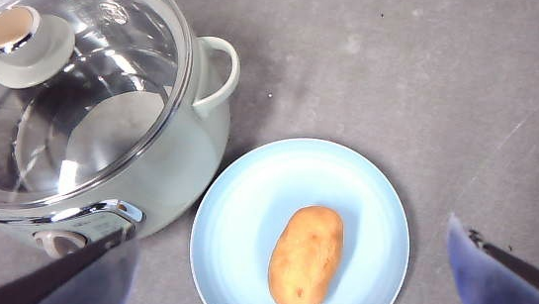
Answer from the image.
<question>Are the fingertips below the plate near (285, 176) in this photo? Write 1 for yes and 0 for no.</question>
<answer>1.</answer>
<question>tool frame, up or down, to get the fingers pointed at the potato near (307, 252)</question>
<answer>Shift down.</answer>
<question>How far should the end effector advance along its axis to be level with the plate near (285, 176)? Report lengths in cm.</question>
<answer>Looks like 29.8 centimetres.</answer>
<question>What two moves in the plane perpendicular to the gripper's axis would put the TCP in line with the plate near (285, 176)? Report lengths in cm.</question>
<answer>You'd move 1.1 centimetres left and 11.6 centimetres down.</answer>
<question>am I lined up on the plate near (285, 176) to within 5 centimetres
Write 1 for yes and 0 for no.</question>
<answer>0</answer>
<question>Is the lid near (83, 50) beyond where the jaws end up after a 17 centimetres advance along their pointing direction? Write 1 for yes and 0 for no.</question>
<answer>1</answer>
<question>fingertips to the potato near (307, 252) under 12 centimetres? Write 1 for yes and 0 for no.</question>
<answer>0</answer>
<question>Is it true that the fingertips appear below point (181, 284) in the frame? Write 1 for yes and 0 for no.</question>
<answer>0.</answer>
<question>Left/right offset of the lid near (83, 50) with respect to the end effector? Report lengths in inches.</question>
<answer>Close to 8.6 inches left.</answer>
